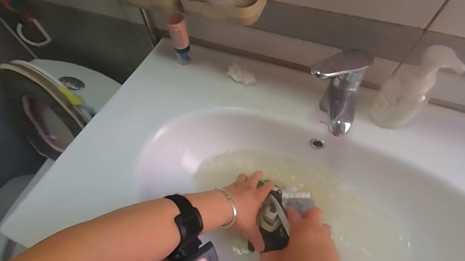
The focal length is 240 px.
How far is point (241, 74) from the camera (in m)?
0.484
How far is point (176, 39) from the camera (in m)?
0.481
